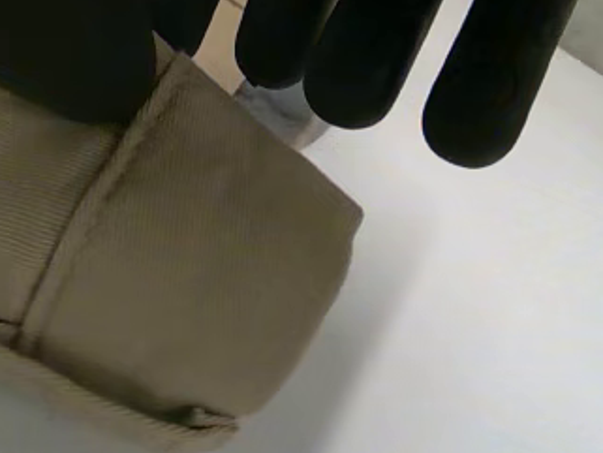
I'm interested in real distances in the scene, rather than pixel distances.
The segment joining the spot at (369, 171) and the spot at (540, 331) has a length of 3 in.
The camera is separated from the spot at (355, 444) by 7 in.
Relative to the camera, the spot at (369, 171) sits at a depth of 10 in.
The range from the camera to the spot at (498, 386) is 8 in.
